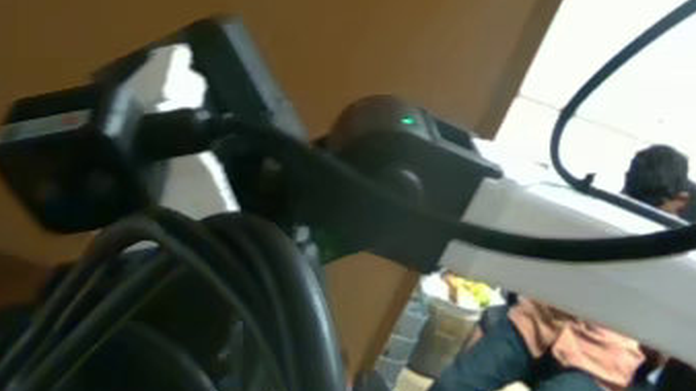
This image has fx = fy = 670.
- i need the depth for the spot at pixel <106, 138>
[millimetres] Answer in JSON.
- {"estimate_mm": 195}
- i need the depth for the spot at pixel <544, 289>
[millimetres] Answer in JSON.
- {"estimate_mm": 311}
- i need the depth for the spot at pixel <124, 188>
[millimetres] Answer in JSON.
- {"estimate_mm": 207}
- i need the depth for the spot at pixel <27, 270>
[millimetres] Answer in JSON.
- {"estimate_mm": 896}
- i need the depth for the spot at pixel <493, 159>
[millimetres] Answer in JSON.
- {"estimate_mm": 310}
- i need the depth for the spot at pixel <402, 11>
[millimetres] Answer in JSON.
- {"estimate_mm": 803}
